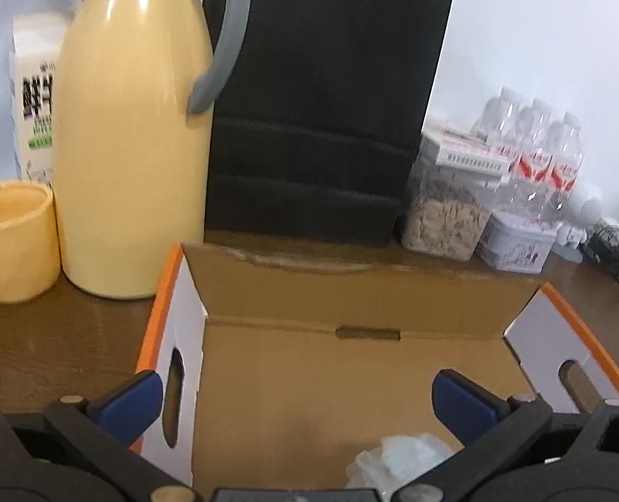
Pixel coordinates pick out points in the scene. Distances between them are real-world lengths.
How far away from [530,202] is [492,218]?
10.9 cm

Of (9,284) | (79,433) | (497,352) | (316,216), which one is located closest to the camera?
(79,433)

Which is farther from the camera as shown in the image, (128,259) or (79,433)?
(128,259)

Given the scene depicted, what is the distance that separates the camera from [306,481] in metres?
0.23

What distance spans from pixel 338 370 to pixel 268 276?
0.09 metres

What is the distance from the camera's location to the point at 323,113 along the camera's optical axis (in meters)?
0.43

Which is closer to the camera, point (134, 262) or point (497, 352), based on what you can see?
point (134, 262)

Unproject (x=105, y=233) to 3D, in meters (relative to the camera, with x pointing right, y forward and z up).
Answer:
(-0.160, 0.307, 0.015)

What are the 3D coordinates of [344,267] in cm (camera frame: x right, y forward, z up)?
(2.7, 32.5, -1.2)

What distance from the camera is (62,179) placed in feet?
0.96

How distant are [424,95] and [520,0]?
270 mm

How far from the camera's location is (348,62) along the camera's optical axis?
410 mm

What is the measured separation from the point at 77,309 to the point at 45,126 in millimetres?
182

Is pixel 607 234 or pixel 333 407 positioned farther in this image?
pixel 607 234

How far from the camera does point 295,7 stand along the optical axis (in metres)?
0.38

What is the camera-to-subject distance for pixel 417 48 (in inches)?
15.72

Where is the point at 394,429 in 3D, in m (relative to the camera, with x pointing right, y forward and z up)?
(0.060, 0.274, -0.125)

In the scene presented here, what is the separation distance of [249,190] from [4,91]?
39.9cm

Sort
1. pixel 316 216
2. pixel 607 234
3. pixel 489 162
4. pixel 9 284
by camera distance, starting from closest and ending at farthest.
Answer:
1. pixel 9 284
2. pixel 489 162
3. pixel 316 216
4. pixel 607 234

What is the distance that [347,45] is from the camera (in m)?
0.40

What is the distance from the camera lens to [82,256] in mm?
318

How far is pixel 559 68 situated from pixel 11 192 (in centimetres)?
73.4

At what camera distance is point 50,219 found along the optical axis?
0.31 metres
